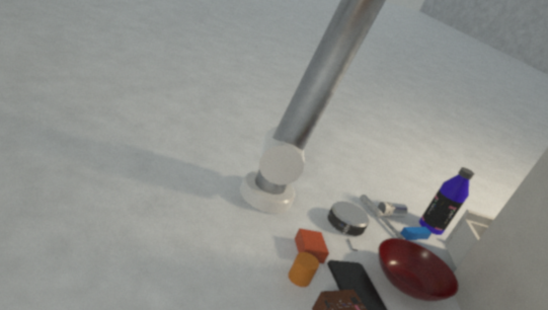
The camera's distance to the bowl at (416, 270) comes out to 93.3 centimeters.
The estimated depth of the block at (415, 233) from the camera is 103.7 centimeters.
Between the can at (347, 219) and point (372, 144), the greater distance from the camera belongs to point (372, 144).
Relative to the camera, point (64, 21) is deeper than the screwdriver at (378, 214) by 48.5 centimeters.
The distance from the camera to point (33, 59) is 121.4 centimeters.
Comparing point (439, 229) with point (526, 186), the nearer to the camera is point (526, 186).
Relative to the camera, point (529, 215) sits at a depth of 79.8 centimeters.
